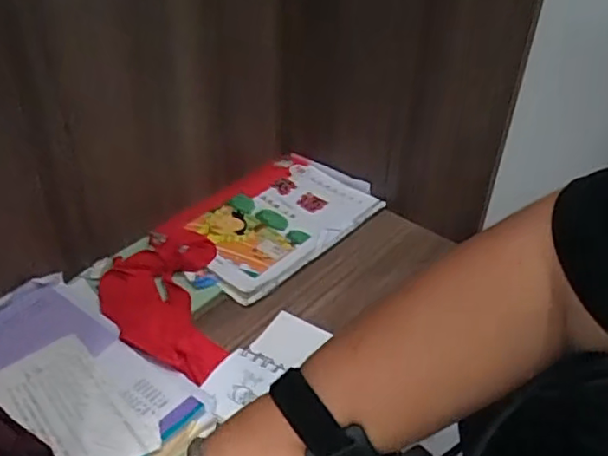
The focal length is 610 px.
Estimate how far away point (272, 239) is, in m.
0.805
